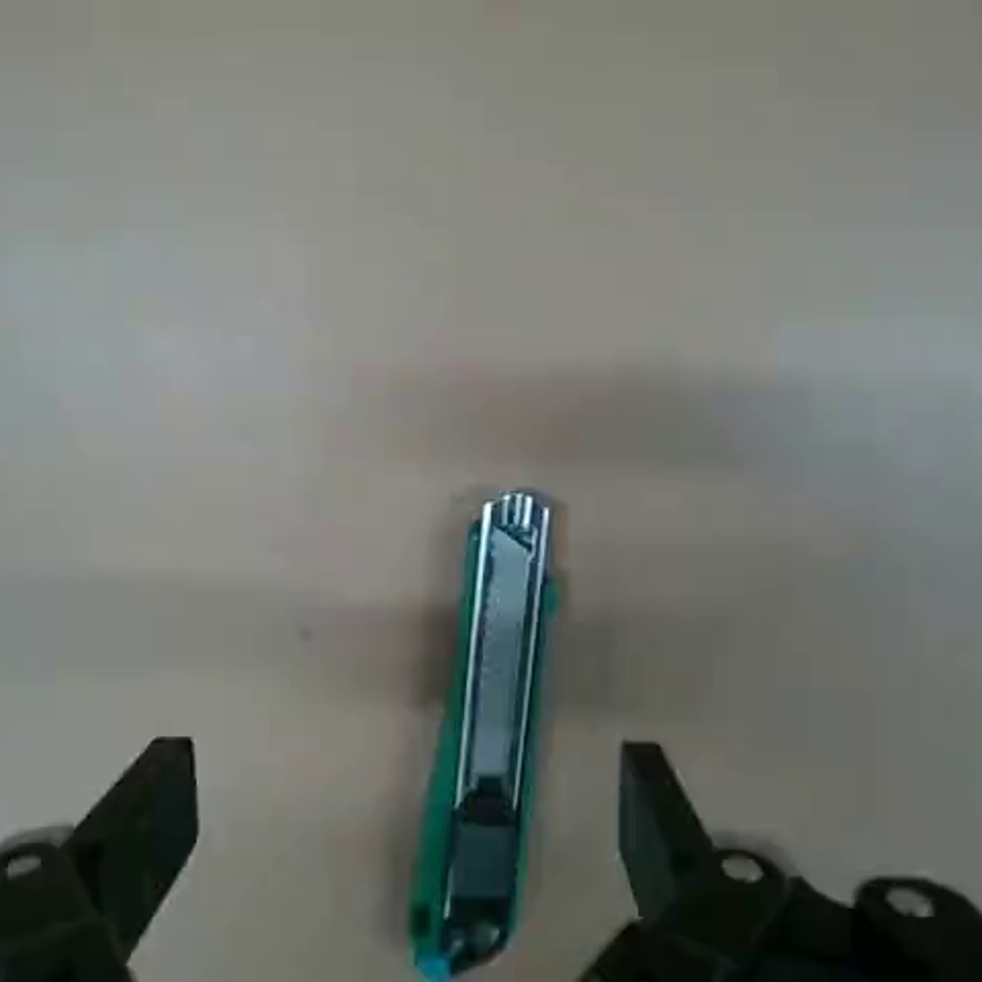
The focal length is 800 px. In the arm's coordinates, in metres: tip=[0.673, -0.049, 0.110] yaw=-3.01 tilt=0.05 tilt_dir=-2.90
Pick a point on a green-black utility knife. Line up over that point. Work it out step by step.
Green-black utility knife: pixel (479, 796)
Where the gripper would land: (417, 616)
Error right in the picture ≈ 0.020 m
Error up in the picture ≈ -0.055 m
Picture right, in the arm's axes = (cos(yaw), sin(yaw)) = (cos(-3.01), sin(-3.01)) = (-0.991, -0.131)
Picture up, in the arm's axes = (-sin(yaw), cos(yaw)) = (0.131, -0.991)
Move = error right * picture right + error up * picture up = 0.020 * (-0.991, -0.131) + (-0.055) * (0.131, -0.991) = (-0.027, 0.052) m
Target = tip + move = (0.673, -0.049) + (-0.027, 0.052) = (0.646, 0.003) m
Distance to move = sqrt((-0.027)^2 + 0.052^2) = 0.059 m
Lined up already (within 0.02 m)? 0.059 >= 0.02, so no
